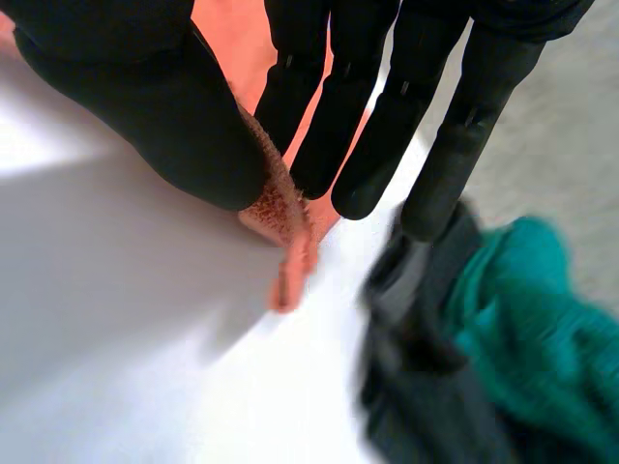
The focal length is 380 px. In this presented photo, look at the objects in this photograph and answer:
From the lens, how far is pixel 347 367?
21.6 cm

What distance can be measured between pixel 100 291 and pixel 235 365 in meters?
0.063

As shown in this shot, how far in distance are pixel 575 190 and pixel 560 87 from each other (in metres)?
0.139

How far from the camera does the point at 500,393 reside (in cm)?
19.2

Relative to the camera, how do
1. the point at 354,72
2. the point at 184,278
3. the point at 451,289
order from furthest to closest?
the point at 451,289
the point at 184,278
the point at 354,72

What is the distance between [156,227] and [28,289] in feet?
0.175

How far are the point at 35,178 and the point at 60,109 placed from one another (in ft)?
0.115

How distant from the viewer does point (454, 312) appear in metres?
0.218

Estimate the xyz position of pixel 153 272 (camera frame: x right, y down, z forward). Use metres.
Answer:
(-0.062, 0.017, 0.153)

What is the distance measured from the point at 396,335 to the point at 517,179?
0.422m

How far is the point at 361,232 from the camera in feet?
0.966

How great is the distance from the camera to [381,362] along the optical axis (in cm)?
21.1

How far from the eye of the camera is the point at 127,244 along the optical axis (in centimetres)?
15.0

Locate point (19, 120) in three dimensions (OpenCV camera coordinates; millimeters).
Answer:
(-106, -40, 139)

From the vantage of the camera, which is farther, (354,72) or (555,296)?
(555,296)

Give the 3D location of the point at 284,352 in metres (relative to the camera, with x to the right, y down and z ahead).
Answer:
(-0.010, 0.061, 0.187)

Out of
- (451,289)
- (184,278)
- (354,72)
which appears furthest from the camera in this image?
(451,289)

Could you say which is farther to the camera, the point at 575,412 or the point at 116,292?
the point at 575,412

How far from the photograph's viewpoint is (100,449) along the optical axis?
4.55 inches

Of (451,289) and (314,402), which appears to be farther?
(451,289)

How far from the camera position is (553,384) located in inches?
6.82

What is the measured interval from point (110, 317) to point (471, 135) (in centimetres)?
13.5

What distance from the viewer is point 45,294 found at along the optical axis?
122 millimetres
